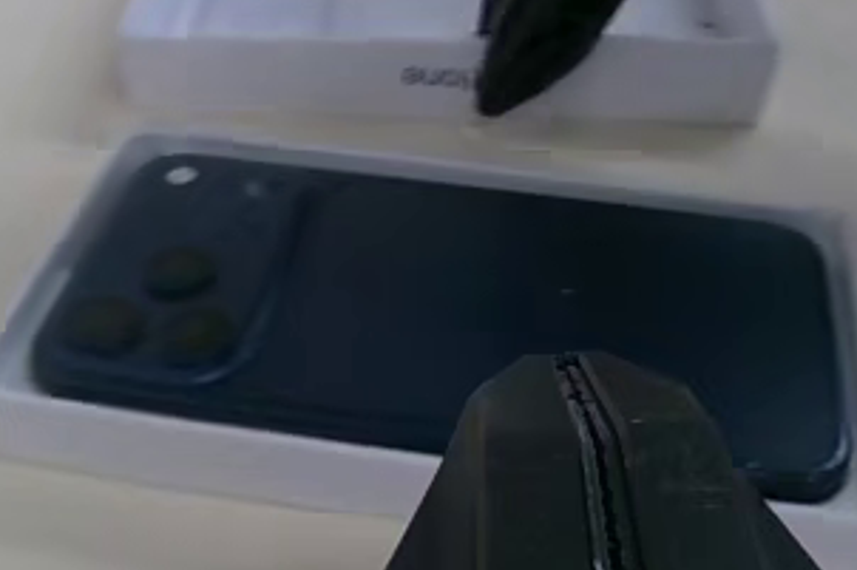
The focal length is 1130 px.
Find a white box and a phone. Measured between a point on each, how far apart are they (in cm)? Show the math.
White box: at (123, 443), depth ≈ 21.1 cm
Phone: at (279, 299), depth ≈ 22.8 cm
Offset across the image ≈ 3.8 cm
Depth offset = 22.8 - 21.1 = 1.7 cm
Straight-line distance = sqrt(offset across the image^2 + depth offset^2) = sqrt(3.8^2 + 1.7^2) = 4.2 cm
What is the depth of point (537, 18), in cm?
28.4
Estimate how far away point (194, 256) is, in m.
0.234
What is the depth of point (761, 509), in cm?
7.2
